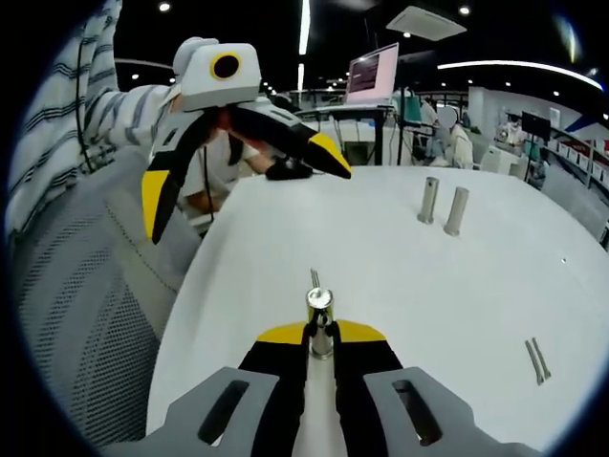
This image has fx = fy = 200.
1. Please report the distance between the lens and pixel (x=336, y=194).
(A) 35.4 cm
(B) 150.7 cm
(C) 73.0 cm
(A) 35.4 cm
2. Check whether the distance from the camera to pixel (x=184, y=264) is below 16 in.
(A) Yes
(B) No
(A) Yes
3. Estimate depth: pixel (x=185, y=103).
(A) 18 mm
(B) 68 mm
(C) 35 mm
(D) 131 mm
(D) 131 mm
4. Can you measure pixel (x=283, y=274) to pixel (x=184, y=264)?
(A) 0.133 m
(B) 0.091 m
(A) 0.133 m
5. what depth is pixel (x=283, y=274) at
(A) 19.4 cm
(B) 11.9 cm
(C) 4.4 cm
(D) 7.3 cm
(A) 19.4 cm
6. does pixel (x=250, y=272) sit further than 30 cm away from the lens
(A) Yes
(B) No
(B) No
